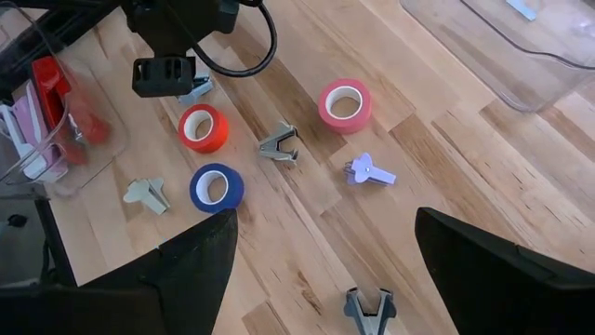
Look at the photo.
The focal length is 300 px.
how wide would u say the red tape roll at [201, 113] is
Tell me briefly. Around 6.6 cm across.
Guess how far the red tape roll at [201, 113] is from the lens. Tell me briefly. It's roughly 40.1 cm from the lens.
